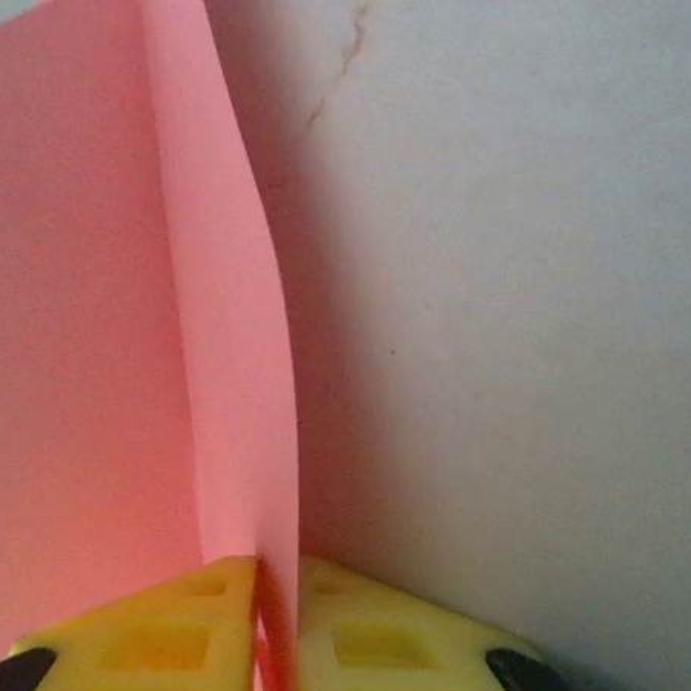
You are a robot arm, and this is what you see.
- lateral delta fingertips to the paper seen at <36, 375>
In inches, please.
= left by 1.5
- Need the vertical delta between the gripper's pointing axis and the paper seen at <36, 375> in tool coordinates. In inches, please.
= up by 1.1
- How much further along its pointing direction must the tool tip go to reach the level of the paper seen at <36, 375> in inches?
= 0.7
